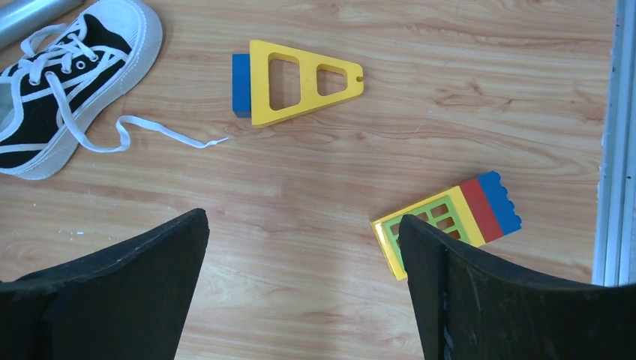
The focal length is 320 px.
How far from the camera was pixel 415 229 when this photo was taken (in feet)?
0.389

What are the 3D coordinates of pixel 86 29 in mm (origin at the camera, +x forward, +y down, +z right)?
(356, -166, -255)

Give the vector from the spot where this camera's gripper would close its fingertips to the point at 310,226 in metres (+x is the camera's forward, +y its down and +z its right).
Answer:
(0.217, 0.037, 0.001)

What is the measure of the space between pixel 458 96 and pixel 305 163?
0.190 meters

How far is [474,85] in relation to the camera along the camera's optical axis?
1.194ft

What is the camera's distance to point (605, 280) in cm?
33.9

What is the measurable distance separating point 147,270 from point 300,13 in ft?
1.207

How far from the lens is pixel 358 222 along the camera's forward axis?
0.363m

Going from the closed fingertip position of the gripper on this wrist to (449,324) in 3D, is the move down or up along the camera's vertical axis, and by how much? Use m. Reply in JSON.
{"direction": "down", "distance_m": 0.024}

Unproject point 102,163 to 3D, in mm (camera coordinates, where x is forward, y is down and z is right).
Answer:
(391, -18, -260)

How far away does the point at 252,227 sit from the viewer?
1.218ft

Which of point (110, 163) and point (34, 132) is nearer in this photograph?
point (34, 132)

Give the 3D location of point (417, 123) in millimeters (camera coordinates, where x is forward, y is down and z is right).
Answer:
(366, -62, 117)

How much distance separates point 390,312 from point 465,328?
296mm

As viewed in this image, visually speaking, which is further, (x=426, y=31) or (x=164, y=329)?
(x=426, y=31)

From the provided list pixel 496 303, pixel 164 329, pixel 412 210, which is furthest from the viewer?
pixel 412 210

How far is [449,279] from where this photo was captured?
90 mm

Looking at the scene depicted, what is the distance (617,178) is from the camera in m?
0.346

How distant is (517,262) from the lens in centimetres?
34.8

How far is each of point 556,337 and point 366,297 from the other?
12.56 inches

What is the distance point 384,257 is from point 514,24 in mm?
305

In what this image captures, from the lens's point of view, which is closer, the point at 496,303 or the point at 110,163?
the point at 496,303

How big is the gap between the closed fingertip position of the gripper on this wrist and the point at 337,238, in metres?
0.222

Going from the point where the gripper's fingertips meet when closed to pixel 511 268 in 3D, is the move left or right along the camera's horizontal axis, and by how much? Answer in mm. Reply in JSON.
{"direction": "right", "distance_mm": 54}

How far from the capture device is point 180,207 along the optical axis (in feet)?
1.244

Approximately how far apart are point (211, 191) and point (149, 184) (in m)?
0.078

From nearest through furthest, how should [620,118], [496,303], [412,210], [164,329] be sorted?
1. [496,303]
2. [164,329]
3. [412,210]
4. [620,118]
